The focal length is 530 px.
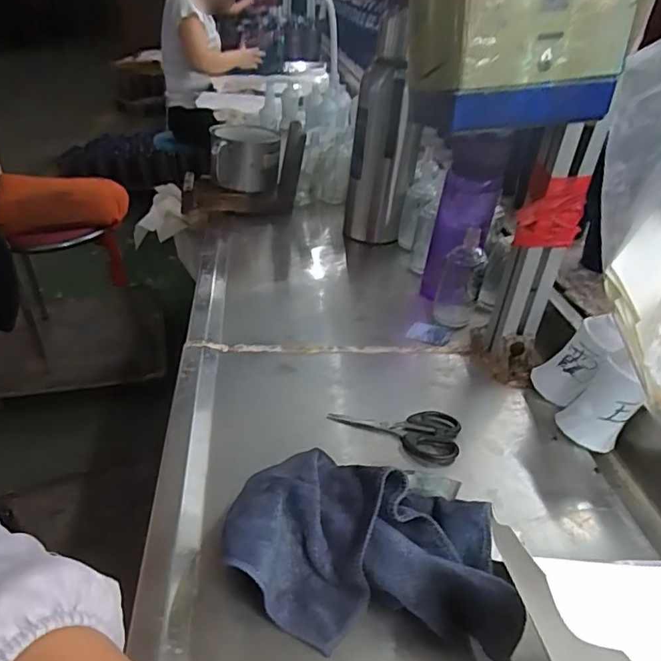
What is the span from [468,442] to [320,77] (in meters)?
2.498

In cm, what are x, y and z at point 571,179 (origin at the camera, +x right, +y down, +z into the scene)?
(22.8, -13.8, 57.5)

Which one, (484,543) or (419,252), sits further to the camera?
(419,252)

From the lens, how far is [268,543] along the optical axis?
361mm

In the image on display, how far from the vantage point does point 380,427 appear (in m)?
0.556

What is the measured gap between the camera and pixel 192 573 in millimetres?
372

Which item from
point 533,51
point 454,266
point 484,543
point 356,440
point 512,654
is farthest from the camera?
point 454,266

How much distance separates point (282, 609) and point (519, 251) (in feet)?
1.497

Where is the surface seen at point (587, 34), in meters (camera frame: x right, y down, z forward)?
(0.196, -0.222, 0.485)

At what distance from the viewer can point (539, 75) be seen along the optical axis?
49.3cm

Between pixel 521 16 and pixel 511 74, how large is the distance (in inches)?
1.46

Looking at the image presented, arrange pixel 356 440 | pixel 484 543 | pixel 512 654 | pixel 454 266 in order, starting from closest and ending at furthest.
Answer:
1. pixel 512 654
2. pixel 484 543
3. pixel 356 440
4. pixel 454 266

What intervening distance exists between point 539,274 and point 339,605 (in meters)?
0.431

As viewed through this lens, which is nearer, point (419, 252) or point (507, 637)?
point (507, 637)

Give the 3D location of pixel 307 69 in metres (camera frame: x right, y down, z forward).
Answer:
(-0.134, -1.190, 2.739)

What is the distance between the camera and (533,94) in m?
0.505

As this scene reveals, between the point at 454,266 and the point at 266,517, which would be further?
the point at 454,266

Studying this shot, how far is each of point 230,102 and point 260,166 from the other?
3.605 feet

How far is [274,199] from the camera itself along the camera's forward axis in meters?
1.075

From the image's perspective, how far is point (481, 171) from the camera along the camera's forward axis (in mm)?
761

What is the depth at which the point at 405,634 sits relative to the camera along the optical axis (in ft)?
1.166

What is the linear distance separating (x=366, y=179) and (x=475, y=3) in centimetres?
48.5

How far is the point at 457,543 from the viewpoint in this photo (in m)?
0.397
